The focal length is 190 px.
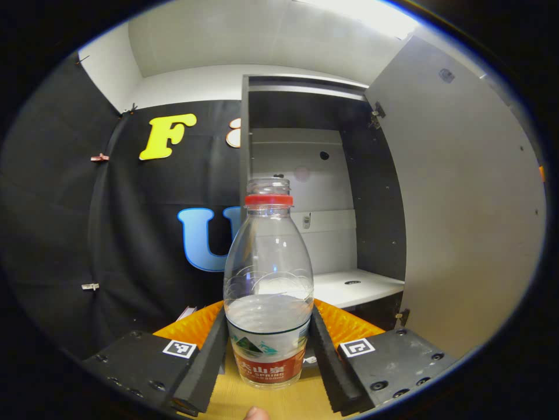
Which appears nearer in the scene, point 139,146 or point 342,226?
point 342,226

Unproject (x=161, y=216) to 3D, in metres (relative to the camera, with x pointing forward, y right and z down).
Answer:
(0.686, -0.509, 0.032)

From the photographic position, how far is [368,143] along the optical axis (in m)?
0.503

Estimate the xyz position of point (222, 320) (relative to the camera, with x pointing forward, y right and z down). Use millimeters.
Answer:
(95, -35, 80)

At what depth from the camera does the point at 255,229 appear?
105 millimetres

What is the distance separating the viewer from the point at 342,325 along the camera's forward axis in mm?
87

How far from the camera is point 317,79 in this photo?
41.1 centimetres

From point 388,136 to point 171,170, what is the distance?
0.855 meters

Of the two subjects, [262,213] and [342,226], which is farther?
[342,226]

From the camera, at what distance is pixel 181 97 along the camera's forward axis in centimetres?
84.5

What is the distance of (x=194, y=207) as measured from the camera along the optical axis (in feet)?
2.395

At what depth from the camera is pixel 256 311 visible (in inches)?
3.45

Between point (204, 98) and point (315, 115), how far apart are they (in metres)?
0.766

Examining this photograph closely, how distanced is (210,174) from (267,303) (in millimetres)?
789

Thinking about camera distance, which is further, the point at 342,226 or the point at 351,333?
the point at 342,226

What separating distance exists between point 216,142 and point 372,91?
2.392ft

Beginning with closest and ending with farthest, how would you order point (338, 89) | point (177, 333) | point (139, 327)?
point (177, 333)
point (338, 89)
point (139, 327)

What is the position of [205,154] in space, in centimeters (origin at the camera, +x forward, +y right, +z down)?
(79.5, -34.4, -30.0)

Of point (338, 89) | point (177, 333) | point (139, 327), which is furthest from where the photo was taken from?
point (139, 327)

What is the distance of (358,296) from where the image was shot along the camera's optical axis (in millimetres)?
336

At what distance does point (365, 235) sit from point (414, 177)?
303 mm

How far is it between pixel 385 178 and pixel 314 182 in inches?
10.42

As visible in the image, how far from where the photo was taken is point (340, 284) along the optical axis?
439mm
